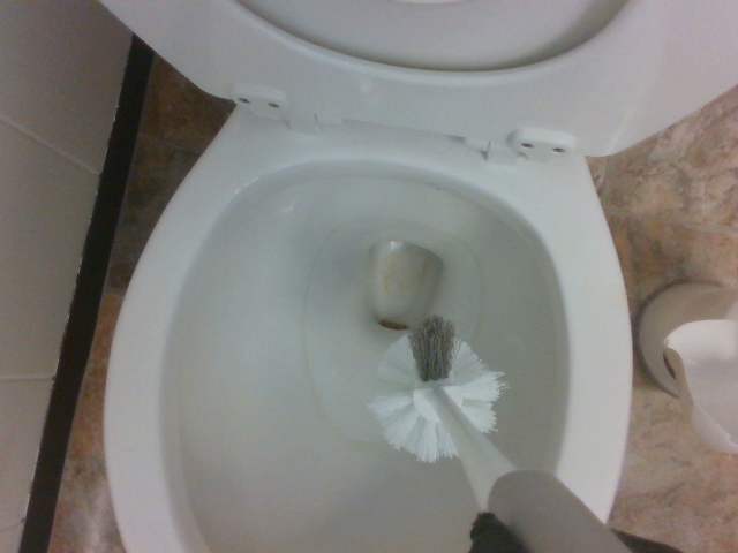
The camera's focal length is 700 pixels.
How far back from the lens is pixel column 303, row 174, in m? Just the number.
0.530
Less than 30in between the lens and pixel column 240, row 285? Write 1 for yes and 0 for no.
1
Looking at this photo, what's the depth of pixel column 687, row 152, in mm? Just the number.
865
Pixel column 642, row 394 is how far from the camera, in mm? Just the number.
832
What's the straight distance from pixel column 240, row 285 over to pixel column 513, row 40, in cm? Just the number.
31.9
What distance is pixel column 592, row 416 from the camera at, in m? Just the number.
0.465
